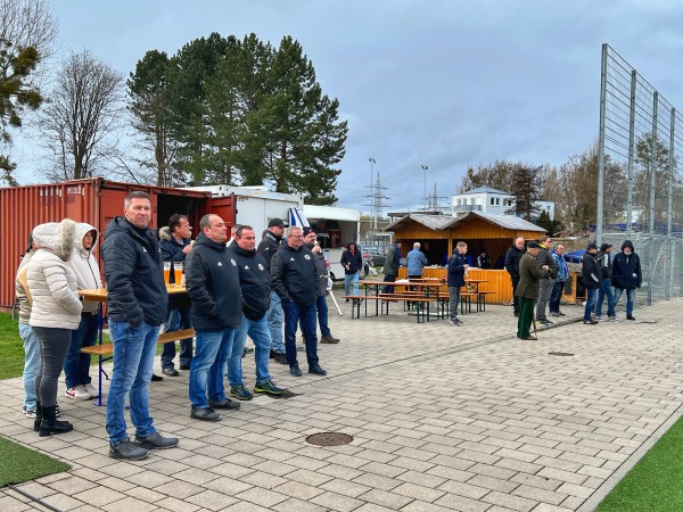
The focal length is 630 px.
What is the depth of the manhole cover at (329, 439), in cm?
535.5
